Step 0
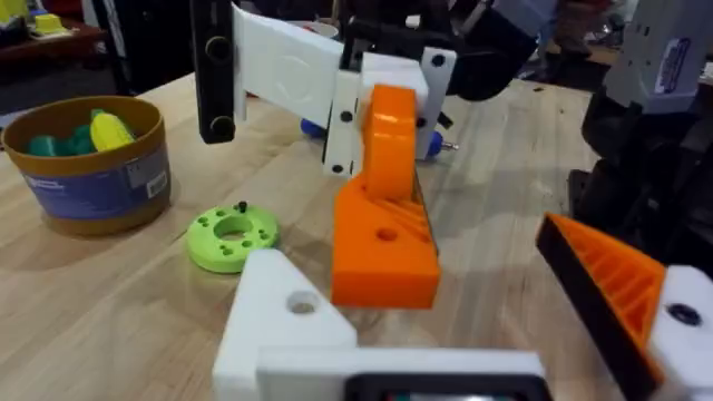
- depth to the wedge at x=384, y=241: 15.7 cm
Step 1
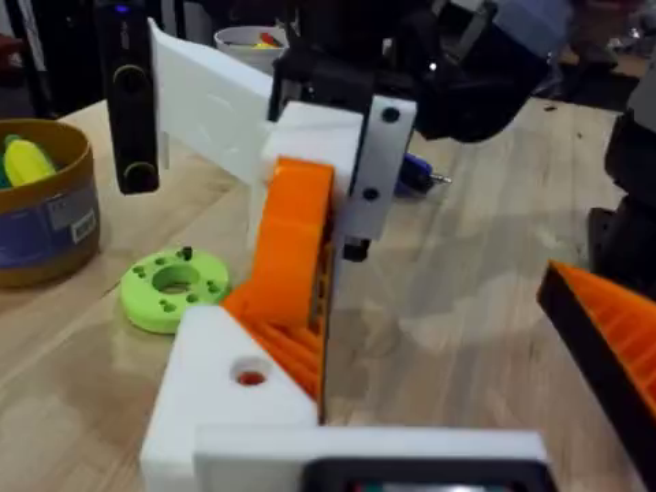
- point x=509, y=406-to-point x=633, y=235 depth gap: 8.5 cm
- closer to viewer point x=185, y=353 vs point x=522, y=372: Point x=185, y=353
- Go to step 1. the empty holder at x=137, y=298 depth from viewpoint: 38.1 cm
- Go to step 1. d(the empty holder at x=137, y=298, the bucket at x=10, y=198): 11.4 cm
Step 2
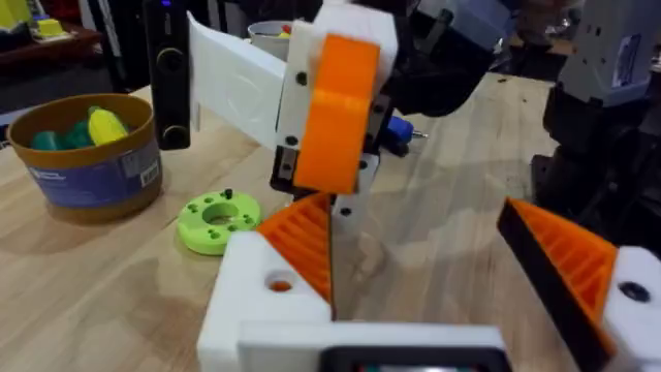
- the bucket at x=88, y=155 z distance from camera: 35.6 cm
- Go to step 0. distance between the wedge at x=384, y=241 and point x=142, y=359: 24.9 cm
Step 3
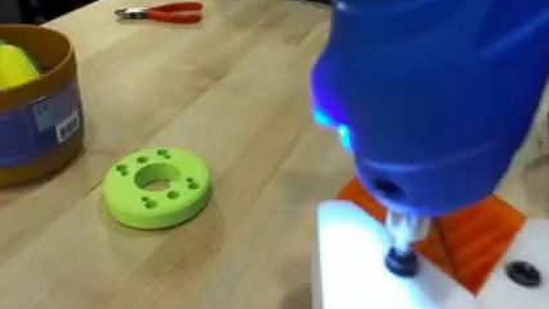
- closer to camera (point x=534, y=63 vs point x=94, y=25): Point x=534, y=63
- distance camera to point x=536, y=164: 46.5 cm
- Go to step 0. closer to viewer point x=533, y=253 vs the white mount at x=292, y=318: The white mount at x=292, y=318
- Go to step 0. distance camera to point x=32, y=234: 40.7 cm
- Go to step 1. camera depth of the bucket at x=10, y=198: 35.3 cm
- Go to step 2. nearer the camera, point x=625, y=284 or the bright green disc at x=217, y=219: Point x=625, y=284
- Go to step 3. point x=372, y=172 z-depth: 11.3 cm
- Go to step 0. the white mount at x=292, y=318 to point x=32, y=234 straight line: 41.3 cm
